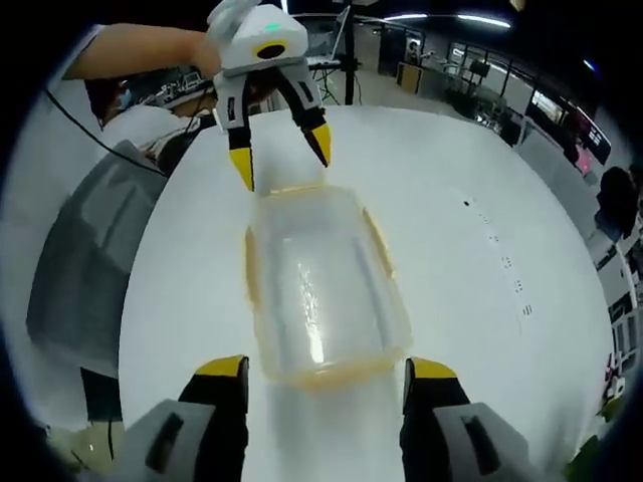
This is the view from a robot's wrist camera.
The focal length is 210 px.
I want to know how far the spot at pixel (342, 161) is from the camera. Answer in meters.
0.362 meters.

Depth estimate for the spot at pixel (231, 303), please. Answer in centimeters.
22.1 centimeters.

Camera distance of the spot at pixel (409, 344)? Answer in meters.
0.194 meters.

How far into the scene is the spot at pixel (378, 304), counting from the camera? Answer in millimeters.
219 millimeters.

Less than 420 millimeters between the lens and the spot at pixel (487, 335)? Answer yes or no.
Yes.

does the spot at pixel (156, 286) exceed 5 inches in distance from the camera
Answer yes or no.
Yes.

